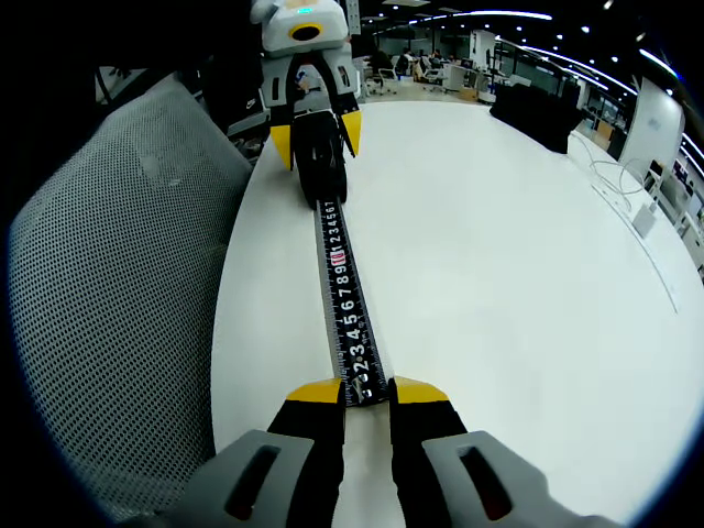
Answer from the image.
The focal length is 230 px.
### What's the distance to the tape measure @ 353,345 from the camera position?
0.13 meters.

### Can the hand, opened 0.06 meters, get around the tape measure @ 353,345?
Yes.

